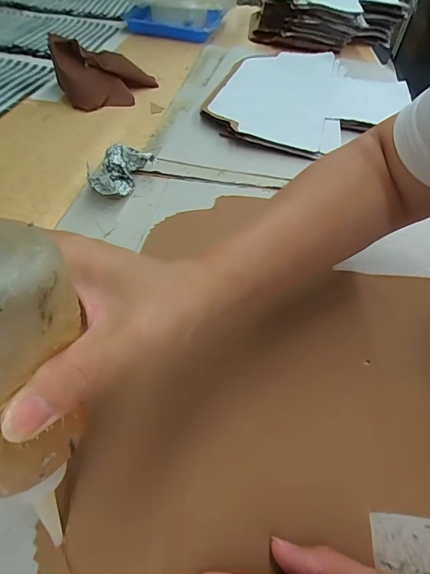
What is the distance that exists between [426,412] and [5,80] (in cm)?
73.9

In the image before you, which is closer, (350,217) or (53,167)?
(350,217)

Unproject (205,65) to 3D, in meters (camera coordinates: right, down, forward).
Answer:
(-0.018, -0.424, 0.714)

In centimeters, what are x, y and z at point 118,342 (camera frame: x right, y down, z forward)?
(-3.8, 2.2, 14.6)

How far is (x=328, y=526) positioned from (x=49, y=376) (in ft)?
0.61

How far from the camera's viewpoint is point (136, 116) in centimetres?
56.7

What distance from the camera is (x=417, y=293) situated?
338 mm

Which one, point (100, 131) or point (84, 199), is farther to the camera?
point (100, 131)

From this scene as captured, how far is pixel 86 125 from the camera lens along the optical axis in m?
0.53

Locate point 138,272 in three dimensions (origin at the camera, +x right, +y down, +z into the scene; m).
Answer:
(-0.035, -0.007, 0.171)

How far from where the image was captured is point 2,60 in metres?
0.67

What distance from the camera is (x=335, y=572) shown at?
0.609 ft

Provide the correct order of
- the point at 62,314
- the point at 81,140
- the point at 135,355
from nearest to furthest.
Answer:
the point at 62,314 < the point at 135,355 < the point at 81,140

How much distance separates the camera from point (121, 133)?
1.754 ft

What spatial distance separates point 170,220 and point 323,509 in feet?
0.97

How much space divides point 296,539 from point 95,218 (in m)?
0.33

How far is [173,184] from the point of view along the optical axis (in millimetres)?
452

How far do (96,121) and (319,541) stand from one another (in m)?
0.56

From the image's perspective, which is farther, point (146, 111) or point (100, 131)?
point (146, 111)

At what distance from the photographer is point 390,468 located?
0.24 metres

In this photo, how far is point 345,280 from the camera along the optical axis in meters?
0.34

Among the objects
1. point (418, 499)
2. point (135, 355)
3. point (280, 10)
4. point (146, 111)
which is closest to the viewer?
point (135, 355)

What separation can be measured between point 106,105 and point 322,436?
1.844 ft
